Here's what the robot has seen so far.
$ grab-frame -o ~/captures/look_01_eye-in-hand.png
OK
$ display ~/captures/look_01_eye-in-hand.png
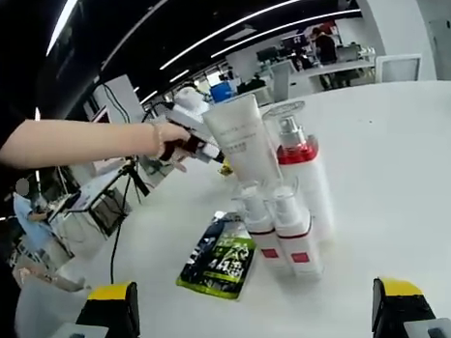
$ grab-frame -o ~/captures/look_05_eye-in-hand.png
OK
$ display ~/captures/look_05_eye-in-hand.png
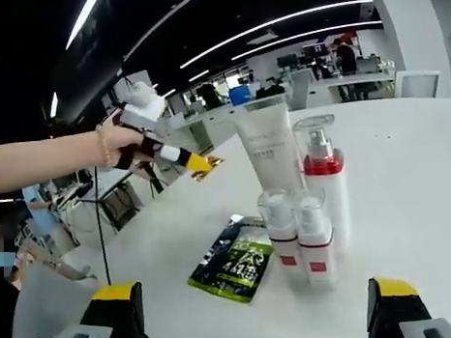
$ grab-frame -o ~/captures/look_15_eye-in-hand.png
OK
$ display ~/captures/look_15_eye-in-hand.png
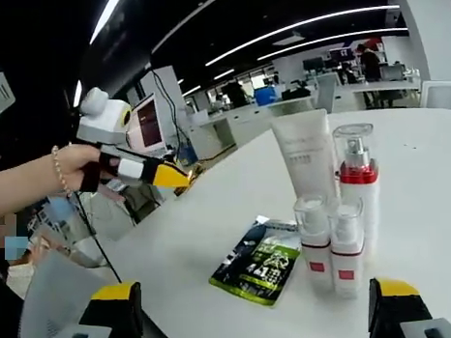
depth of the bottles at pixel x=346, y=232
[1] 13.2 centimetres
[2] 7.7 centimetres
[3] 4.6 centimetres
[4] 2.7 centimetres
[1]
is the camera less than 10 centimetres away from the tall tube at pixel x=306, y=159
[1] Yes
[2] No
[2]
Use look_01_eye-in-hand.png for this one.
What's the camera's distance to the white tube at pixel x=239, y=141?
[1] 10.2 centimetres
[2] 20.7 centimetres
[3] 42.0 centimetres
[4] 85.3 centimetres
[2]
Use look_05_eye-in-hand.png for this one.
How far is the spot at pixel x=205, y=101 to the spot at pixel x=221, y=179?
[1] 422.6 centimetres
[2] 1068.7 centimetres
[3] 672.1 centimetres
[1]
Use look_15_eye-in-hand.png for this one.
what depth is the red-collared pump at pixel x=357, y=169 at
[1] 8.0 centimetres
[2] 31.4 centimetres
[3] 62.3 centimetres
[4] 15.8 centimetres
[4]
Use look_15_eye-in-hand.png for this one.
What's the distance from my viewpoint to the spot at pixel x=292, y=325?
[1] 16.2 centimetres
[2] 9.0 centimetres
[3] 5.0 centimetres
[1]
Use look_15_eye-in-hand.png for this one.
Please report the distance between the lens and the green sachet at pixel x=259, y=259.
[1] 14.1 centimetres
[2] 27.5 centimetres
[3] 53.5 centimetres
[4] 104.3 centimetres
[2]
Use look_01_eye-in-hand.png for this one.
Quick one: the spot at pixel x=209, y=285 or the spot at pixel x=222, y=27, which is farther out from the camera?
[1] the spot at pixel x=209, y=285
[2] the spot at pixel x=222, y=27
[2]
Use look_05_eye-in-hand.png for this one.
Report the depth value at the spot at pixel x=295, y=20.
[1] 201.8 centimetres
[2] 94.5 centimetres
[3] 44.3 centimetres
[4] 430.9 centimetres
[4]
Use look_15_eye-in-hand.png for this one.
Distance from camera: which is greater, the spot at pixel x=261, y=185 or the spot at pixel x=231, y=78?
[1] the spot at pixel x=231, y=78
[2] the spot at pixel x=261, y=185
[1]
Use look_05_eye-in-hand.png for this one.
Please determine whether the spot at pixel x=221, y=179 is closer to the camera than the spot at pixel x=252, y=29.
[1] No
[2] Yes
[2]
